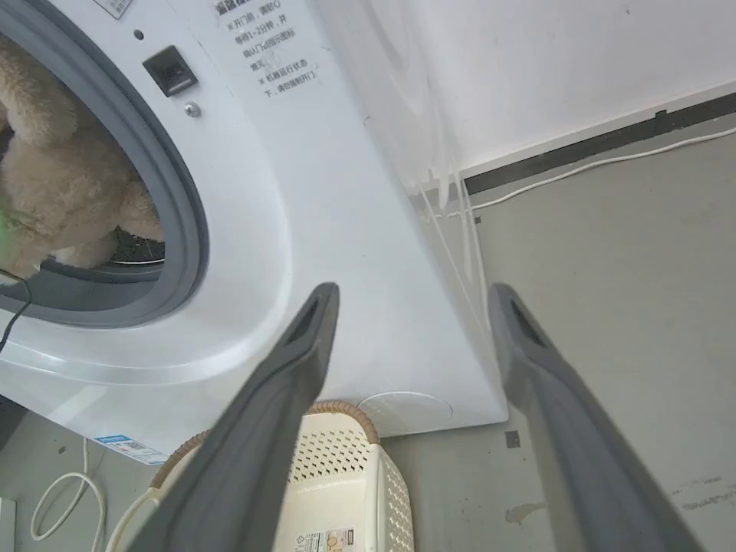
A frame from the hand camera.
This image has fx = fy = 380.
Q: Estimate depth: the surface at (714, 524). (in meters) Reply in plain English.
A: 0.315 m from the camera.
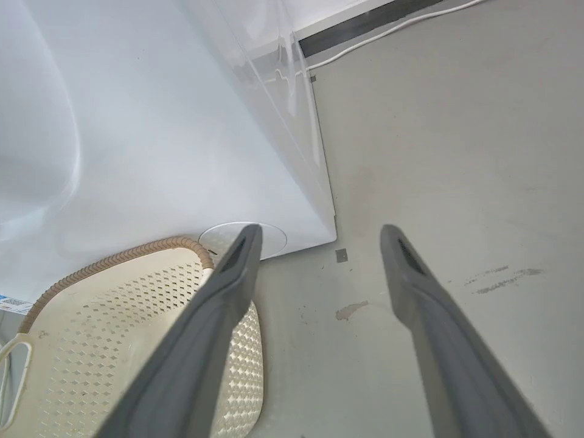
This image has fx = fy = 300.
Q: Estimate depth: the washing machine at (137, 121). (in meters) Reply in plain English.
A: 0.227 m from the camera.
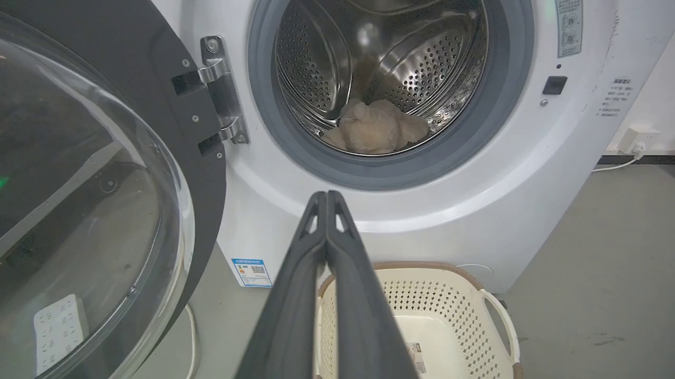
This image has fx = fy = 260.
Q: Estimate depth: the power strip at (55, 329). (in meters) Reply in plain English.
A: 0.230 m from the camera.
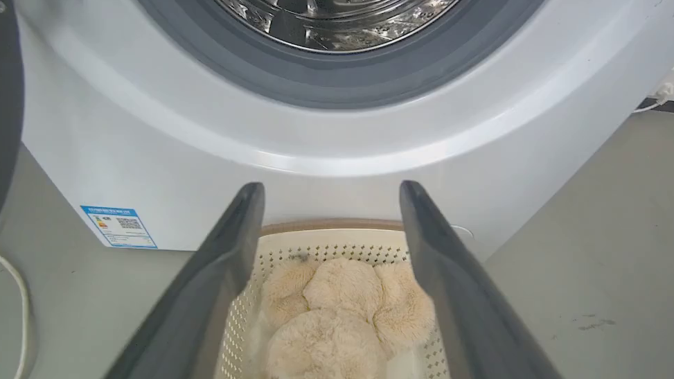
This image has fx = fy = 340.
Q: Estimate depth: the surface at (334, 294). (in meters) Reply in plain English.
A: 0.423 m from the camera.
